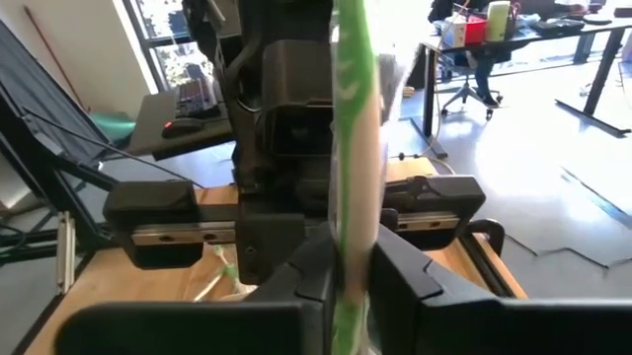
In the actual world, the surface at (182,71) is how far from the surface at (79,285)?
3.32 meters

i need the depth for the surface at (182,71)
It's roughly 3.42 meters from the lens.

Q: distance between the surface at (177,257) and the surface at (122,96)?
Close to 3.80 meters.

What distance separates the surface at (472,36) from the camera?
Roughly 1.92 meters from the viewpoint.

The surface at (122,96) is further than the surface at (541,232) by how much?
Just about 1.63 meters.

